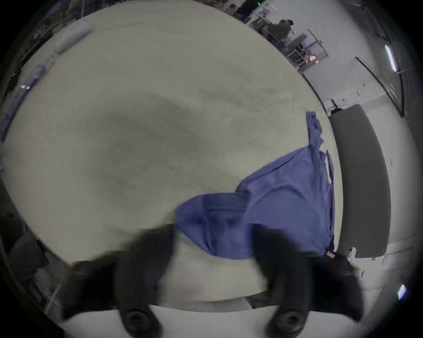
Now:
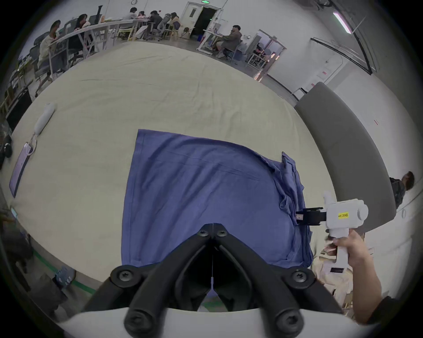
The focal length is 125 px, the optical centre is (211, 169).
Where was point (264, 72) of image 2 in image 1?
[300, 71]
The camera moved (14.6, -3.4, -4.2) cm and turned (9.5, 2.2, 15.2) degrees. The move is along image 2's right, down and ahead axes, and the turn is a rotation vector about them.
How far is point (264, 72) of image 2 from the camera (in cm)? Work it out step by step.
In image 1: (300, 71)
Lens distortion: too large to triangulate
Depth ~ 506.3 cm
